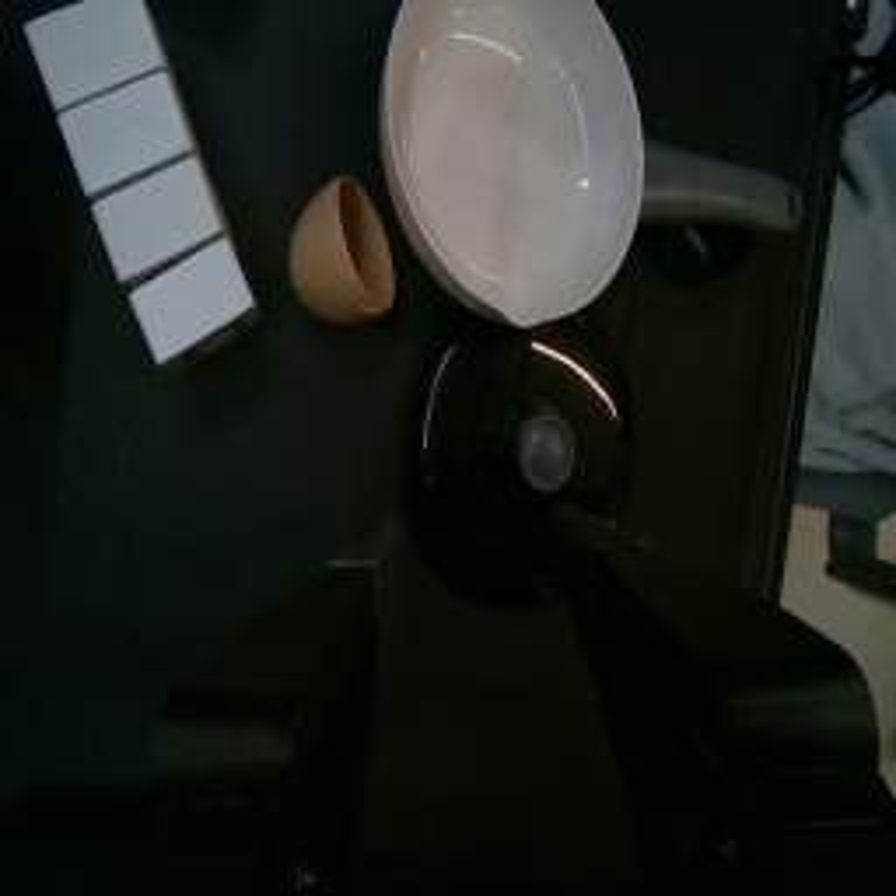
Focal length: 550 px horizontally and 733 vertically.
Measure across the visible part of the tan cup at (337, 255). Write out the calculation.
Real size: about 3.9 cm
Opposite edges: (291, 274), (382, 237)
Apparent size = sqrt((382 - 291)^2 + (274 - 237)^2) = 98 px
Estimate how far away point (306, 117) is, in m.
0.219
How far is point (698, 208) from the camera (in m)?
0.254
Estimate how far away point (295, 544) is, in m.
0.233
